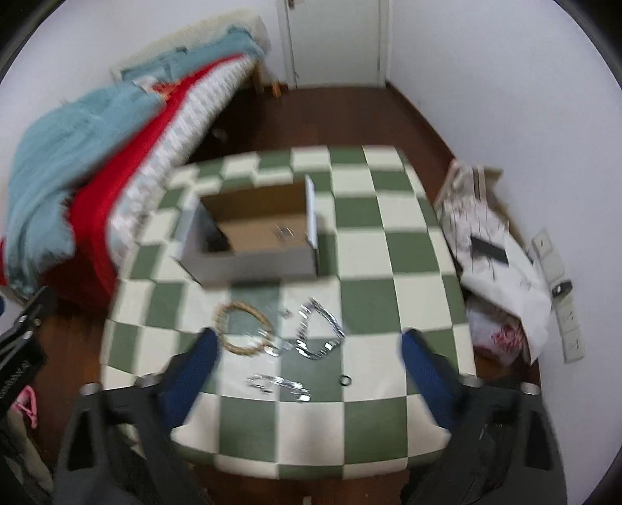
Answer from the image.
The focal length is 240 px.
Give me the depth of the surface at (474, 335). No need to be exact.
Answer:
0.58 meters.
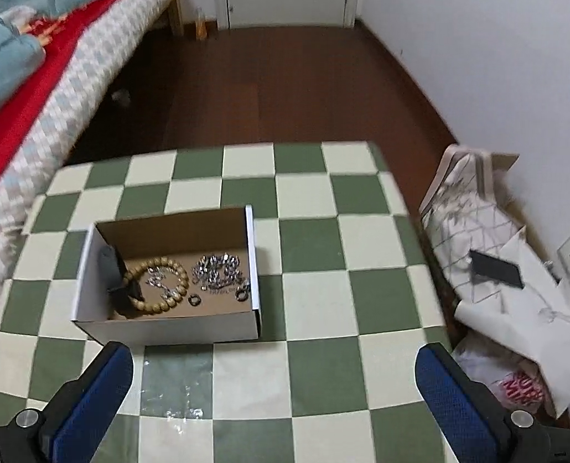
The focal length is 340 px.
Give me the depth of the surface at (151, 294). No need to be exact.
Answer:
0.36 meters.
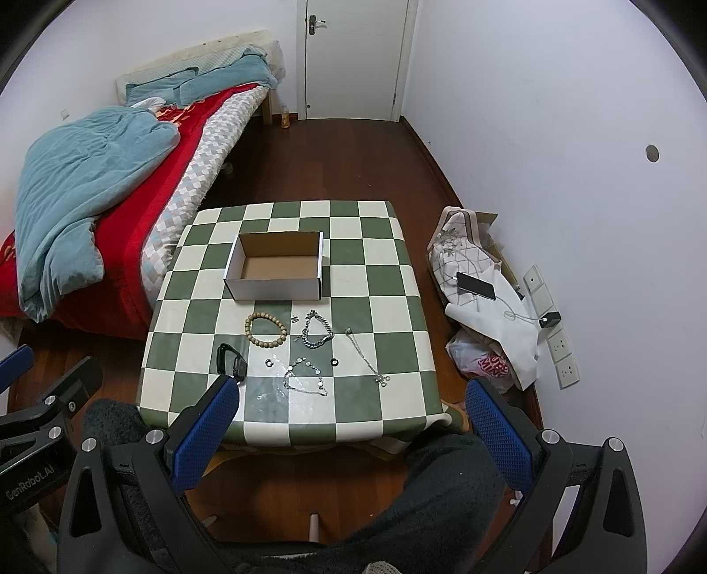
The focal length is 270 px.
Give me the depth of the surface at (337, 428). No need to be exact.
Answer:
0.40 meters.
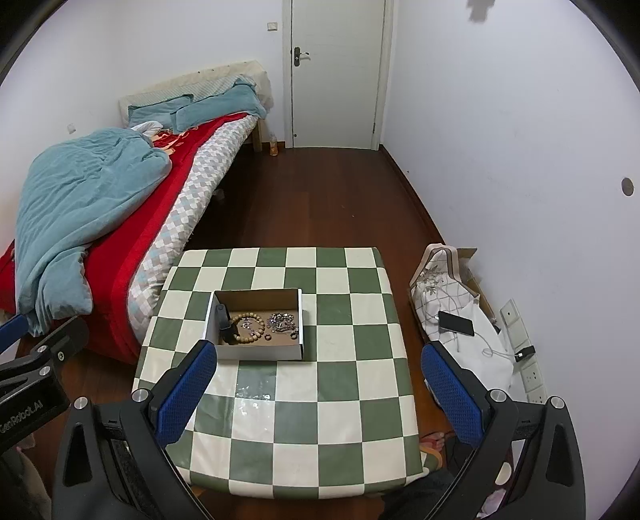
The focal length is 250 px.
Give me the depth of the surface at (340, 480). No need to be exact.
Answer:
0.30 meters.
